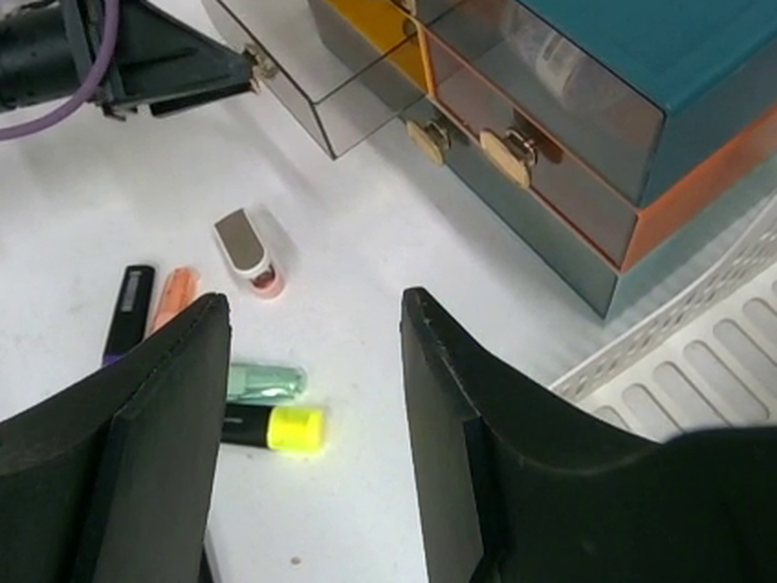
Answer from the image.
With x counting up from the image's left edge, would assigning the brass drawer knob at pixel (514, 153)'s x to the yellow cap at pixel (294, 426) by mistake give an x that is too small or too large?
Too large

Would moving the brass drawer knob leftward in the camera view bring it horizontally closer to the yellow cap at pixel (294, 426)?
Yes

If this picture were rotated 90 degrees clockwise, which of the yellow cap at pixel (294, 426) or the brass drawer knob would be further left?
The yellow cap

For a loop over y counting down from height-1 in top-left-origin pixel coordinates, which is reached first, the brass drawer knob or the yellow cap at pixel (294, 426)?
The yellow cap

